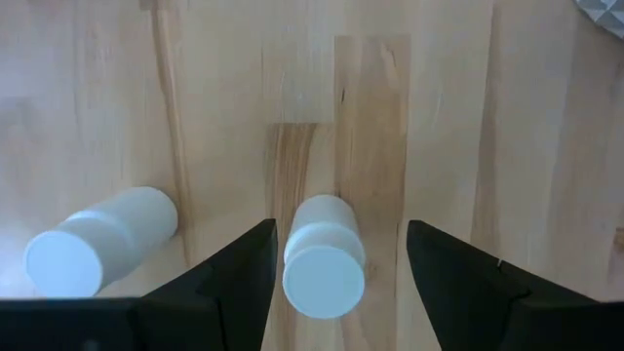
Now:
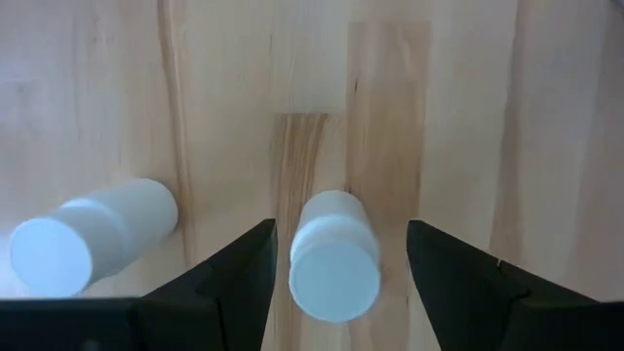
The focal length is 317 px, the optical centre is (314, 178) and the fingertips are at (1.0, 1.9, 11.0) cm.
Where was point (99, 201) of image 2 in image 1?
[106, 212]
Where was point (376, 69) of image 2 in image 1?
[362, 81]
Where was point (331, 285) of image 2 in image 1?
[320, 286]
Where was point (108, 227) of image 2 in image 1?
[115, 237]
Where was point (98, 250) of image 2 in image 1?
[108, 258]
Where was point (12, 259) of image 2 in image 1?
[27, 268]
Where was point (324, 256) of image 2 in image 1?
[315, 260]
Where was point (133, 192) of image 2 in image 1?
[135, 200]
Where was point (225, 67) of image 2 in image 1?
[219, 82]
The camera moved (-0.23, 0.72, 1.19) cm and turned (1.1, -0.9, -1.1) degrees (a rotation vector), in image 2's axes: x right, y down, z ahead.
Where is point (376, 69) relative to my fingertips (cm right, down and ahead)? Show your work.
In image 1: (362, 81)
Lens distortion: small
With the camera's turn undone = (362, 81) rotated by (-1.1, 0.9, 1.1) degrees = (369, 88)
Shift in y = 88 − 69 = 19 px
Pixels from centre = 88 − 178 = -90 px
Depth = (focal length × move down − pixels from centre × move ahead) / shift = (317 × 0.72 − (-90) × 1.19) / 19 = (228.24 − (-107.1)) / 19 = 335.34 / 19 = 17.6 cm
Right of the camera = (x − centre x) × depth / focal length = (376 − 314) × 17.6 / 317 = 3.4 cm
Down from the camera = (y − centre y) × depth / focal length = (69 − 178) × 17.6 / 317 = -6.1 cm
From the fingertips = (right, down, depth) − fingertips = (3.4, -6.1, 17.6) − (1.0, 1.9, 11.0) = (2.4, -8.0, 6.6) cm
Would the fingertips close on that exact spot? no
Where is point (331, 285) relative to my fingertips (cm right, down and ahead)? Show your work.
In image 1: (320, 286)
Lens distortion: small
With the camera's turn undone = (320, 286) rotated by (-1.1, 0.9, 1.1) degrees = (323, 293)
Shift in x = 323 − 331 = -8 px, too small to triangulate
Estimated depth ≈ 12.2 cm
Right of the camera = (x − centre x) × depth / focal length = (331 − 314) × 12.2 / 317 = 0.7 cm
Down from the camera = (y − centre y) × depth / focal length = (285 − 178) × 12.2 / 317 = 4.1 cm
From the fingertips = (right, down, depth) − fingertips = (0.7, 4.1, 12.2) − (1.0, 1.9, 11.0) = (-0.3, 2.2, 1.2) cm
Would the fingertips close on that exact spot? no
